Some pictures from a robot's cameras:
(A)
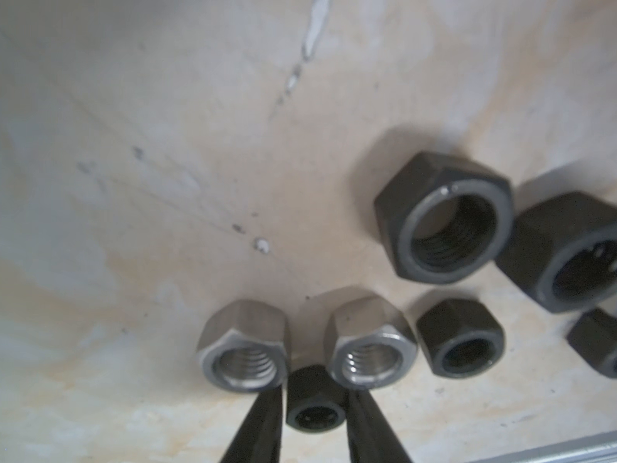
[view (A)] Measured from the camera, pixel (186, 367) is 9 cm away.
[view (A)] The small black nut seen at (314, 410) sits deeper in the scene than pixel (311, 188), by 3 cm.
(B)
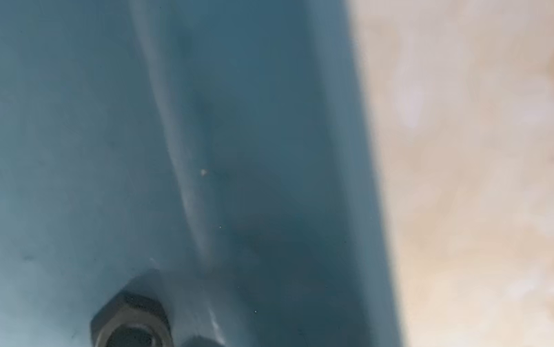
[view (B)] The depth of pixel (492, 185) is 16 cm.
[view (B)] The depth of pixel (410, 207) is 15 cm.
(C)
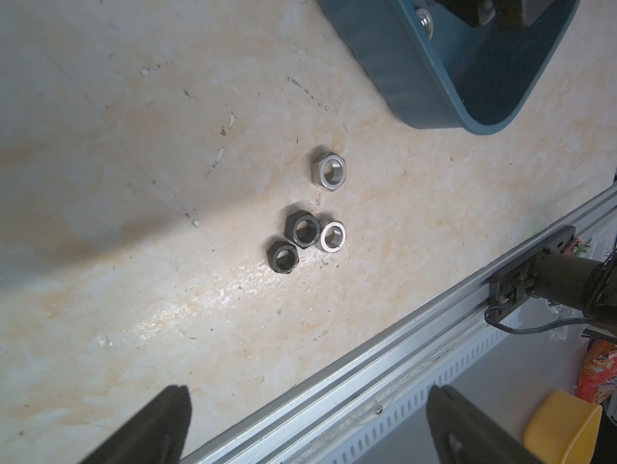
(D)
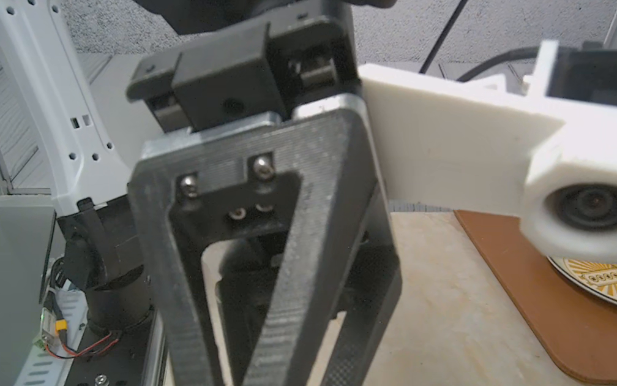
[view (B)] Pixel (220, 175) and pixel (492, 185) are 9 cm apart.
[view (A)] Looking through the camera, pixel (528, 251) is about 6 cm away.
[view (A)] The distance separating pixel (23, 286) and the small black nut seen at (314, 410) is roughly 9 cm.
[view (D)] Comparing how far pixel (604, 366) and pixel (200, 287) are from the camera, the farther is pixel (604, 366).
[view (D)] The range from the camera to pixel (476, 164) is 12 cm.
